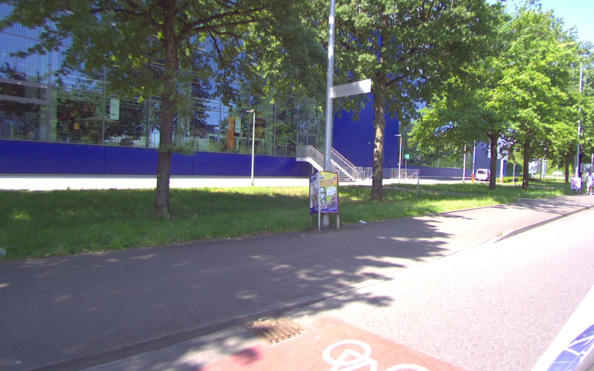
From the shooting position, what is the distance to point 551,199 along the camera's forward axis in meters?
19.3

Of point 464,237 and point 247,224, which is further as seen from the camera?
point 464,237

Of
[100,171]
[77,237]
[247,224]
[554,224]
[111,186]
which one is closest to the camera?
[77,237]

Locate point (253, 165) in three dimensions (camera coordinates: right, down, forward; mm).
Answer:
(-3527, -1585, 28469)

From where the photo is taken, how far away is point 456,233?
847cm

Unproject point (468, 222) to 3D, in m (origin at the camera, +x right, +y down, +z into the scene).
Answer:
(4.69, 0.95, 9.88)

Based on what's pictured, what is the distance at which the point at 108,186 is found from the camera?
15.4 metres

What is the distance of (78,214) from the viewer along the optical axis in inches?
327

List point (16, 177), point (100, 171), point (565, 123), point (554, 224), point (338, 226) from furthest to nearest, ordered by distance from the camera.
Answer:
1. point (565, 123)
2. point (100, 171)
3. point (16, 177)
4. point (554, 224)
5. point (338, 226)

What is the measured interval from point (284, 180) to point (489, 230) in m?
17.9

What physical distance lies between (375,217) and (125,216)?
644cm

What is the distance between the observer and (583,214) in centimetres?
1361

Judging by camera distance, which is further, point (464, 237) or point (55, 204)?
point (55, 204)

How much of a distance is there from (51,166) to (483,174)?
5561 centimetres

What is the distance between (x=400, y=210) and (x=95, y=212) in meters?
8.32

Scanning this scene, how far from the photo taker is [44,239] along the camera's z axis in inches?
221

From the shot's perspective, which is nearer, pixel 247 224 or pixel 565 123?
pixel 247 224

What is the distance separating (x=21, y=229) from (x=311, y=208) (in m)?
5.53

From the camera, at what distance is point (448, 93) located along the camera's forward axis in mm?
15414

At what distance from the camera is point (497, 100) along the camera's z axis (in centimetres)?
2398

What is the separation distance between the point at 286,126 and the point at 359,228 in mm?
36020

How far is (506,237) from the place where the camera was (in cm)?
849

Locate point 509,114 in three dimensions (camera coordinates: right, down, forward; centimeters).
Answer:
(1354, -437, 2292)
